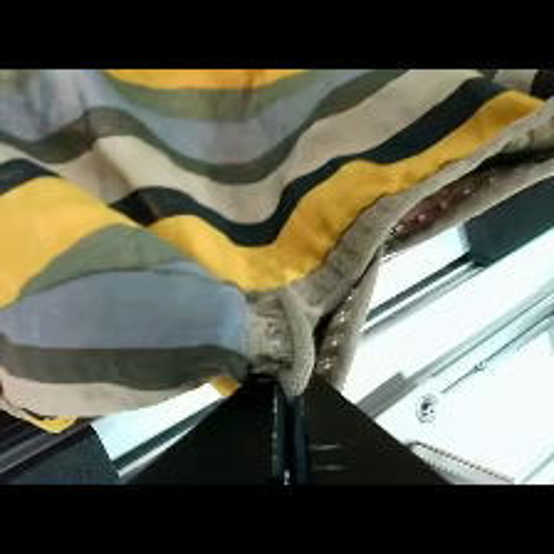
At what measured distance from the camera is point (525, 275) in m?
0.449

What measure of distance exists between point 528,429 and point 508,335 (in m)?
0.077

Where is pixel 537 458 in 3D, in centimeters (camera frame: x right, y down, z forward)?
(21.5, 13.4, 46.1)

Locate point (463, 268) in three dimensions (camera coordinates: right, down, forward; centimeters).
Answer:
(14.3, -1.3, 42.1)

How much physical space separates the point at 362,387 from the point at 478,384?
101mm

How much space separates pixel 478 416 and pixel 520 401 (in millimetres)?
48

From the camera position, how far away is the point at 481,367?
0.428 m

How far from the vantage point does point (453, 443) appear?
1.341 feet

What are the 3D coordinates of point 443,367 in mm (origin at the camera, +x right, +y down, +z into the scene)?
(126, 56, 411)

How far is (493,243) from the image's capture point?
0.422 m

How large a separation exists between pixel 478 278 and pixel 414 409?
0.372 feet

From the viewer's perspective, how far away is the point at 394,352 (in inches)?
15.58

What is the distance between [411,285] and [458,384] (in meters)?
0.080

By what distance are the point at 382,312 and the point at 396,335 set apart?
0.76 inches

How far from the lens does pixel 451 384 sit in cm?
41.2

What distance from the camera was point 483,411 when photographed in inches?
16.91

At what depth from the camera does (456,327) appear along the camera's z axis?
41.8 centimetres

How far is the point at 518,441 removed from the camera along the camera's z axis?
0.450 m
